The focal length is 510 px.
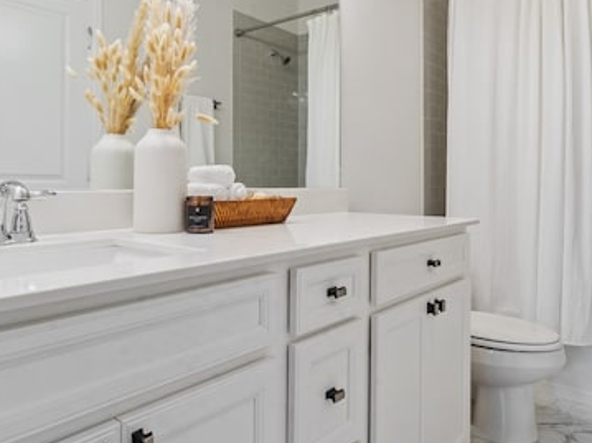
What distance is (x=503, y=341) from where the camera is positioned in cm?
191

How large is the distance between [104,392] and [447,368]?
3.70 feet

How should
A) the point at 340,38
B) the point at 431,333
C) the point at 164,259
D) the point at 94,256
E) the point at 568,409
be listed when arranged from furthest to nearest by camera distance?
the point at 568,409 → the point at 340,38 → the point at 431,333 → the point at 94,256 → the point at 164,259

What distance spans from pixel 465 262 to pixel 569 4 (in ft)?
4.54

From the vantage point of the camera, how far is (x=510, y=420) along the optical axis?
2.00m

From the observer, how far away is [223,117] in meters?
1.59

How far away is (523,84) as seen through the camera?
7.72ft

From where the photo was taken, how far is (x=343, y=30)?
1.98m

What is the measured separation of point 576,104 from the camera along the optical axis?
2227mm

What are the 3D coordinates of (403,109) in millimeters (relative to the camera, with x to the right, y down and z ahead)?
(508, -536, 2394)

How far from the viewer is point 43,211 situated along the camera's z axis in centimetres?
116

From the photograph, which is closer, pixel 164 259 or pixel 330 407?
pixel 164 259

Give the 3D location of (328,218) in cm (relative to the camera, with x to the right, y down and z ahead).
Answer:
(11, -2, 178)

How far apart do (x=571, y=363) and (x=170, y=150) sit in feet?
6.79

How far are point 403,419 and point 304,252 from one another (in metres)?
0.60

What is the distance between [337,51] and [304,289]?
1235 mm

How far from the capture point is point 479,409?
2.07 metres

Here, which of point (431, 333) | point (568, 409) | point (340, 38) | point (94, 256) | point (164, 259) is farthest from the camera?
point (568, 409)

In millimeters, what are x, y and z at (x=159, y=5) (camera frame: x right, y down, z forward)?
(-350, -553, 1262)

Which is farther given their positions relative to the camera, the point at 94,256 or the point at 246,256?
the point at 94,256

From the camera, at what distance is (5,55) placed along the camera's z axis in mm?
1093

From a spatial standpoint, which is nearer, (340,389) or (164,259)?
(164,259)

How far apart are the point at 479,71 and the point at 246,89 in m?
1.38
